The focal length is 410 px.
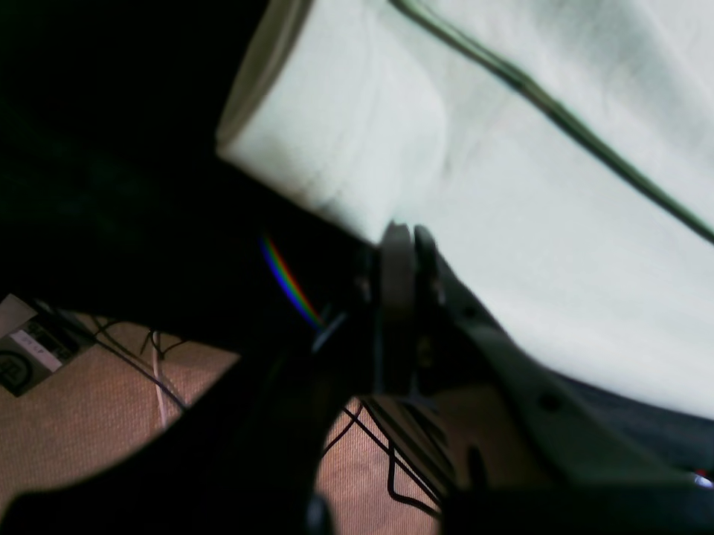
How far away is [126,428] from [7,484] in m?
0.196

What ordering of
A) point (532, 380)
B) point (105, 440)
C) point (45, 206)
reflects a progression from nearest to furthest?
point (532, 380)
point (45, 206)
point (105, 440)

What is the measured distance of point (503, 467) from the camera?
6.2cm

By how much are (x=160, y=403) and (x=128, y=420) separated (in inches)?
2.32

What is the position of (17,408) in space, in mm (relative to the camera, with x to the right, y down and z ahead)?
(-562, 235, 711)

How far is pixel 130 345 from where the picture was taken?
2.466ft

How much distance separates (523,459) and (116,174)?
0.338ft

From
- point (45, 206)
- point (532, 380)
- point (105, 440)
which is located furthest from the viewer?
point (105, 440)

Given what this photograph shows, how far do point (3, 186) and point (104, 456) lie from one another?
85.2cm

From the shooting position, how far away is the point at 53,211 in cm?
9.5

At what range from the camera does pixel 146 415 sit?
77.4 cm

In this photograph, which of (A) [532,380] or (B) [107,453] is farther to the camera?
(B) [107,453]

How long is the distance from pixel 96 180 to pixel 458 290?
0.282ft

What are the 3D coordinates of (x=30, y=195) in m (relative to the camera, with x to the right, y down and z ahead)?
(-0.070, -0.016, 0.093)

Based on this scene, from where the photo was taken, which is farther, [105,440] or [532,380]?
[105,440]

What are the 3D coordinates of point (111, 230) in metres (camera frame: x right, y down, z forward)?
(-0.058, -0.009, 0.100)

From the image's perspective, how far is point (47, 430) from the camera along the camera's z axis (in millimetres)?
729

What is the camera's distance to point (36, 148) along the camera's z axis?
0.093 m

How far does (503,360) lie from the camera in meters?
0.068

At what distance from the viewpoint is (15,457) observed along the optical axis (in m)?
0.721

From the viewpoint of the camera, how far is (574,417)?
5.8 cm
